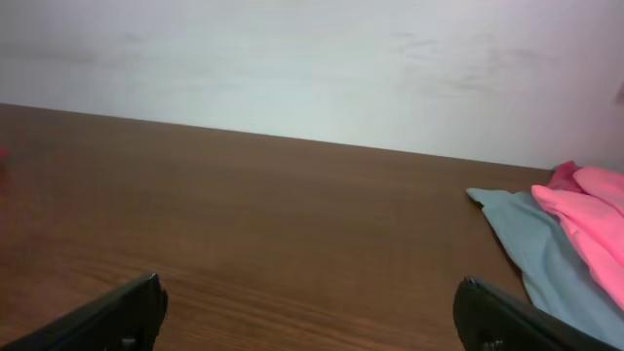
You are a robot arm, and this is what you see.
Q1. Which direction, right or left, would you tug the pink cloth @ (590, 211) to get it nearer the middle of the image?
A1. Left

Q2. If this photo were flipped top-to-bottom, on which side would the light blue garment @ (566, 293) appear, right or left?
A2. Right

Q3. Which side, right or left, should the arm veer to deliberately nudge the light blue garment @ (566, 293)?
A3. Right

